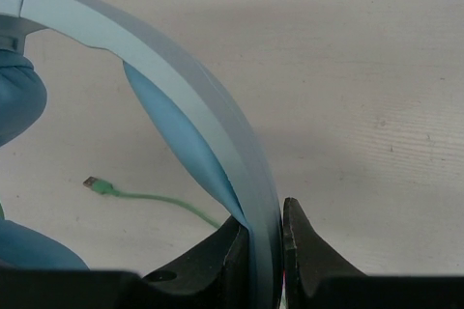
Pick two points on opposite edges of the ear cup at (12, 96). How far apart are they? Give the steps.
Actual size ≈ 2.9 cm
Edge pixels: (12, 52), (12, 138)
Apparent size = 138 − 52 = 86 px
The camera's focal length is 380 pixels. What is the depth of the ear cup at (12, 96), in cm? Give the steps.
Depth = focal length × actual size ÷ apparent size = 380 × 2.9 ÷ 86 = 12.8 cm
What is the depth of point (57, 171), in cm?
43.0
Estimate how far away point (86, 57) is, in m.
0.421
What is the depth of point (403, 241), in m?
0.305
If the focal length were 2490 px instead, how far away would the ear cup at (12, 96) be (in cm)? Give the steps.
Depth = focal length × actual size ÷ apparent size = 2490 × 2.9 ÷ 86 = 84.0 cm
